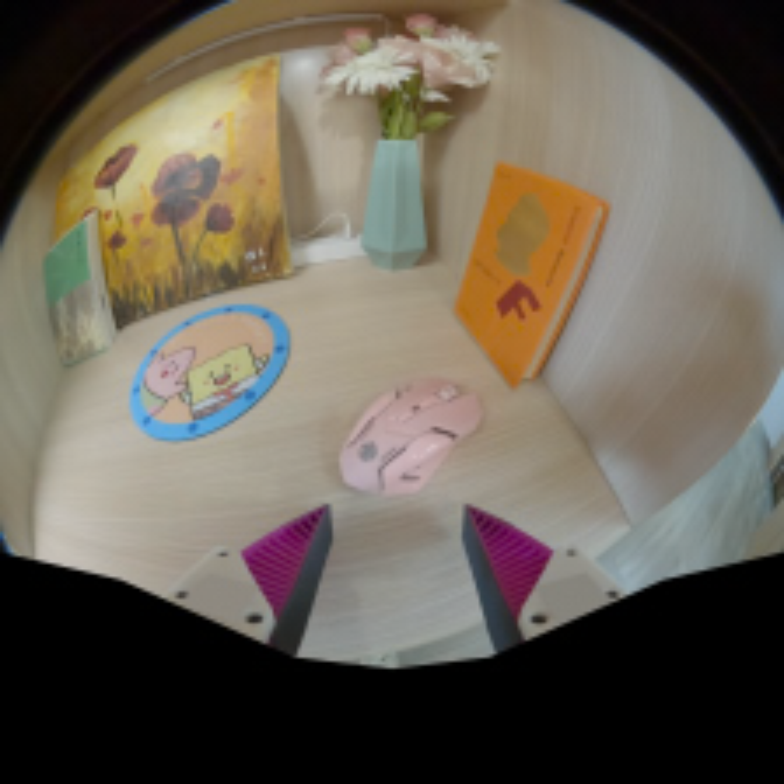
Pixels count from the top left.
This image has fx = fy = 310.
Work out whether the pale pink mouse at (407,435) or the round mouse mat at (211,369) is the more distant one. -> The round mouse mat
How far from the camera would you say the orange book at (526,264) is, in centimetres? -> 22.6 centimetres
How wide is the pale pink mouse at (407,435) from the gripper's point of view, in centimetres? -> 6.4 centimetres
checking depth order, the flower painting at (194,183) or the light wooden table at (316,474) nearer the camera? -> The light wooden table
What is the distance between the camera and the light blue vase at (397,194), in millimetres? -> 334 millimetres
